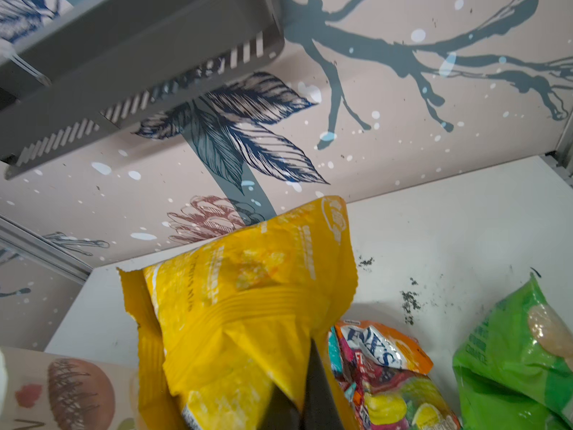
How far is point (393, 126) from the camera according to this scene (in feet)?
1.353

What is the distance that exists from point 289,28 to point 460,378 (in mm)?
448

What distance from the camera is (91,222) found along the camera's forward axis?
638mm

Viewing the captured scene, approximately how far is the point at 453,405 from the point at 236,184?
47.8cm

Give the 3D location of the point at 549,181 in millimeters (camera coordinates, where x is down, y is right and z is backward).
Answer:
(-52, 434, -371)

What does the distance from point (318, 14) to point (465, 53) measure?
0.706 feet

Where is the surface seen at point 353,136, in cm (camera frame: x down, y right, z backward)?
(-13.4, 12.2, -43.2)

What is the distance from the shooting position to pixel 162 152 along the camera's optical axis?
48.7 cm

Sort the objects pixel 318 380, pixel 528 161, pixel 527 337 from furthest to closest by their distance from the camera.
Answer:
pixel 528 161
pixel 527 337
pixel 318 380

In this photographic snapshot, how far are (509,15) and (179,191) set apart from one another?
61.5cm

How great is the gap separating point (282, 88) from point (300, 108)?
0.139 ft

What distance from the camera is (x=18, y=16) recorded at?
1.138 ft

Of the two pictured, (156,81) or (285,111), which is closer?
(156,81)

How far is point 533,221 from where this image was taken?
34.7 centimetres

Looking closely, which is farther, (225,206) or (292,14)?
(225,206)

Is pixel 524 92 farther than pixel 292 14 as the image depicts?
Yes

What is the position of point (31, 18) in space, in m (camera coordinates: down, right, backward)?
(-0.249, -0.343, -0.347)

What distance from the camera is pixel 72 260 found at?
0.747 m

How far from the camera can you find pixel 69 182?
553 mm

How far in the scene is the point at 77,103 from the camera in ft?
0.797

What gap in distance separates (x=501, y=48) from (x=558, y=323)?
1.120 ft

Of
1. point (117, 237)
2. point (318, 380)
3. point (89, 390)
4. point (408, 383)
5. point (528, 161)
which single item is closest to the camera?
point (318, 380)

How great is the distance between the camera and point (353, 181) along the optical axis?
19.68 inches
